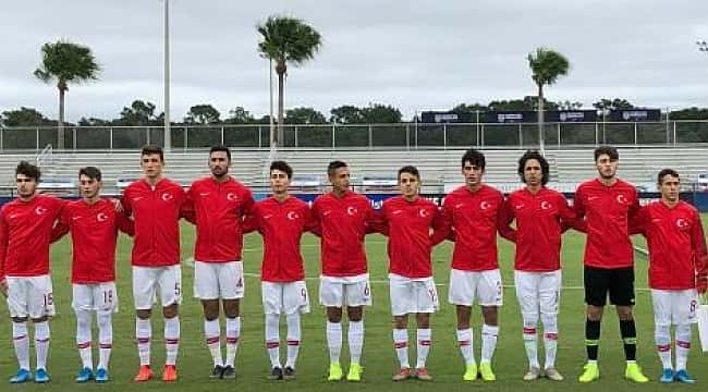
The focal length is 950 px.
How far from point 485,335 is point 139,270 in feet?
11.7

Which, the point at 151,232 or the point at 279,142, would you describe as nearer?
the point at 151,232

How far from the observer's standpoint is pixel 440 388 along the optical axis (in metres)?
9.12

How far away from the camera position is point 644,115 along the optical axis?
2202 inches

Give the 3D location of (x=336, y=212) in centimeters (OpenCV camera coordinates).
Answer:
(-18, 17, 979)

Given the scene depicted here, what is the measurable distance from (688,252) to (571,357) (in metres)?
2.00

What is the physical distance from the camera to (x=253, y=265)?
21.2 metres

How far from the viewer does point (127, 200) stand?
9828 mm

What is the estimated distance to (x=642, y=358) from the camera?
418 inches

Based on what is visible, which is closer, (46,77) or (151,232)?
(151,232)

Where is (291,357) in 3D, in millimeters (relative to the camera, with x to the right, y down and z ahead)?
(-640, 1652, 9742)

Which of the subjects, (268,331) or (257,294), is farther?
(257,294)

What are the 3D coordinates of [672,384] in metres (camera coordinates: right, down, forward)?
(3.07, 1.82, 9.20)

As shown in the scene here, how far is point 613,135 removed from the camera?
49688 mm

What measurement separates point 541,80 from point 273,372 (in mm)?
55345

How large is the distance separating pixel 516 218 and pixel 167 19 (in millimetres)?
42670

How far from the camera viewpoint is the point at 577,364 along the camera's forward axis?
10.3 meters

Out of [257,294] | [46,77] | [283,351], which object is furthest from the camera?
[46,77]

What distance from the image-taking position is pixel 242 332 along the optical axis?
12586 millimetres

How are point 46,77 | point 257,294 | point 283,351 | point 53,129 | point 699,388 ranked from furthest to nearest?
point 46,77 → point 53,129 → point 257,294 → point 283,351 → point 699,388

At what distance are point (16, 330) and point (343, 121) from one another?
6924 cm

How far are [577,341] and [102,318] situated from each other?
226 inches

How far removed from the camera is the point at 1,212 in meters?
9.77
